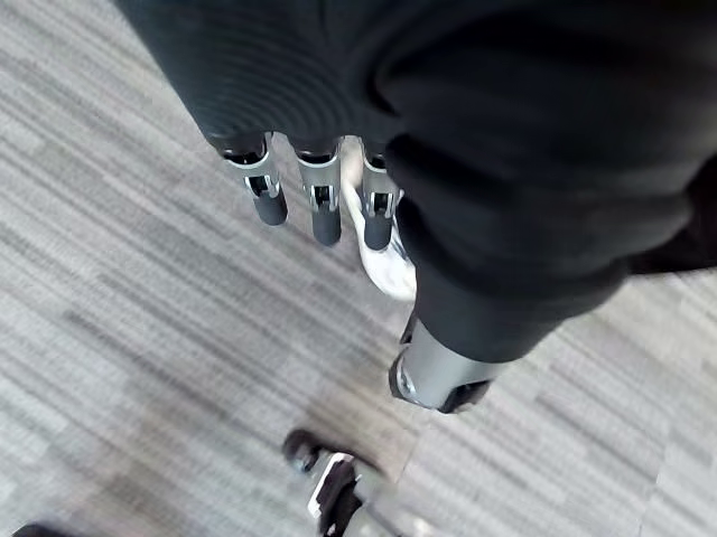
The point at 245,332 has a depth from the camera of 56.5 centimeters.
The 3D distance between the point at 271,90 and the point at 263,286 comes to 53.7 centimeters.
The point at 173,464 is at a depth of 51.6 centimeters.
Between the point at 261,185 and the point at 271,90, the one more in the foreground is the point at 271,90.
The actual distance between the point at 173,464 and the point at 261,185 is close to 54.1 centimeters.
